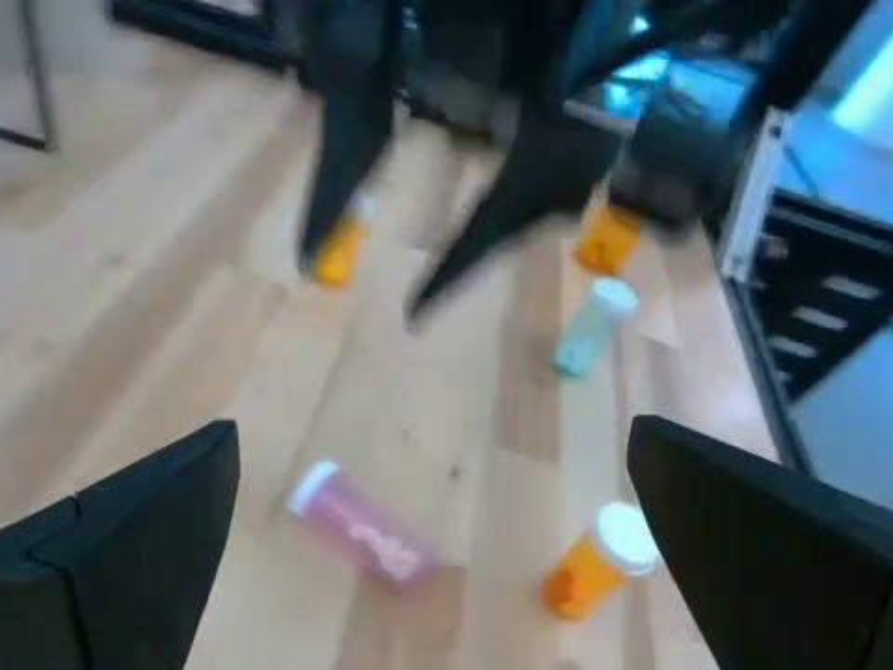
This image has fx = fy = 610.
**Question:** Would it be wrong to say the small orange bottle located at (609, 239) is in the right half of the picture?
(A) no (B) yes
**Answer:** A

**Question:** To push the small orange bottle located at (609, 239) off the farther of the photo's left and right edges, which side of it do I poke, left or right?
(A) right (B) left
**Answer:** A

**Question:** As a diptych made by cutting this image in two, which panel shows the white cap located at (626, 542), right or left?
(A) left (B) right
**Answer:** B

**Question:** Which direction would be a mistaken instruction for sliding from the pink bottle located at (328, 501) over to the white cap located at (626, 542) in this image, right or left?
(A) left (B) right
**Answer:** A

